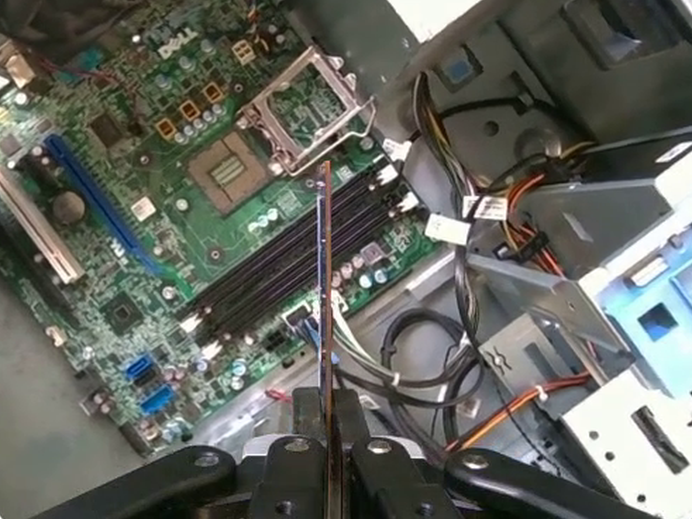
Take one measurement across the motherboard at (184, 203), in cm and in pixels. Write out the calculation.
Physical size: about 24.7 cm
Opposite edges: (31, 311), (350, 86)
Apparent size = sqrt((350 - 31)^2 + (311 - 86)^2) = 390 px
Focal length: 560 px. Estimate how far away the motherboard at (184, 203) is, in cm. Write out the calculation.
Depth = focal length * physical size / apparent size = 560 * 24.7 / 390 = 35.5 cm
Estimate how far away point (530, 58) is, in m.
0.35
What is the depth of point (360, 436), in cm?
12.9
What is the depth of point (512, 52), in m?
0.35
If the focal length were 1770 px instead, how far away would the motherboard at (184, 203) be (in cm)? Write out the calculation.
Depth = focal length * physical size / apparent size = 1770 * 24.7 / 390 = 112.1 cm
